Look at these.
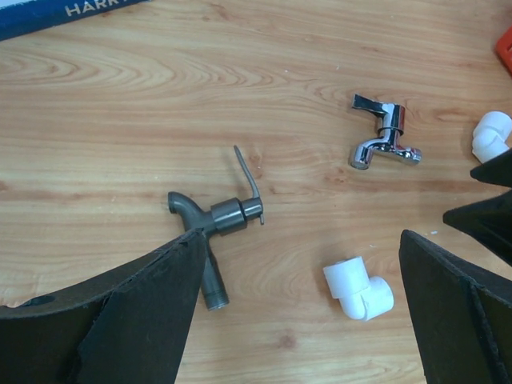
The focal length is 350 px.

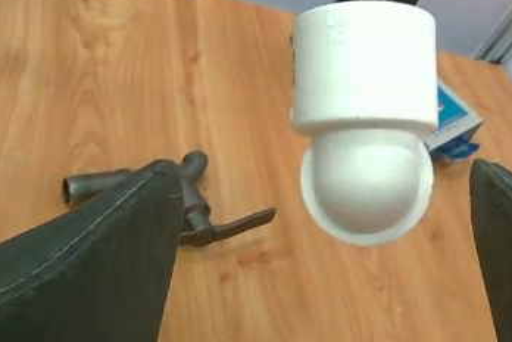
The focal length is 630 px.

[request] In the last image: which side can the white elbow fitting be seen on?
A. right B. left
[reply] A
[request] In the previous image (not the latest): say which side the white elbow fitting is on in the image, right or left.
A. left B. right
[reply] B
